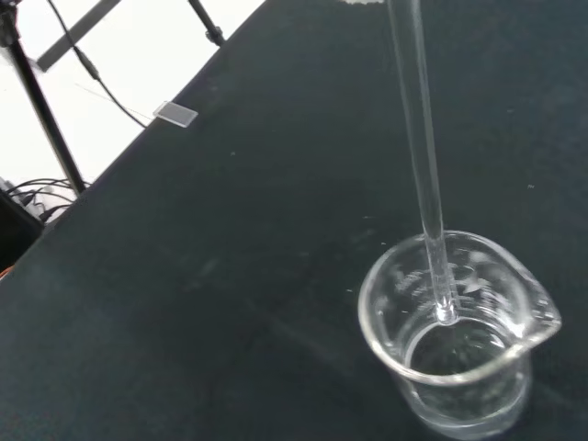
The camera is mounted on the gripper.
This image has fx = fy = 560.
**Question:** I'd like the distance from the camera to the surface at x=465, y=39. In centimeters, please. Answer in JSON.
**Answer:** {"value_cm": 44.7}

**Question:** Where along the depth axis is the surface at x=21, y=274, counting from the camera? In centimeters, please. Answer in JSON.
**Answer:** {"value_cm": 46.0}

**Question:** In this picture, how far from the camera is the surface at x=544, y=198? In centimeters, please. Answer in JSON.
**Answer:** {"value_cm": 34.9}

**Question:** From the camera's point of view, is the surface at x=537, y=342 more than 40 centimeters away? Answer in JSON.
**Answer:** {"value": false}

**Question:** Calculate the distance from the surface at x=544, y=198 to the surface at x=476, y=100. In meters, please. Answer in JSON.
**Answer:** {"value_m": 0.098}

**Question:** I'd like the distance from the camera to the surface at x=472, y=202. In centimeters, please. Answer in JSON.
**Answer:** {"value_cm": 36.3}

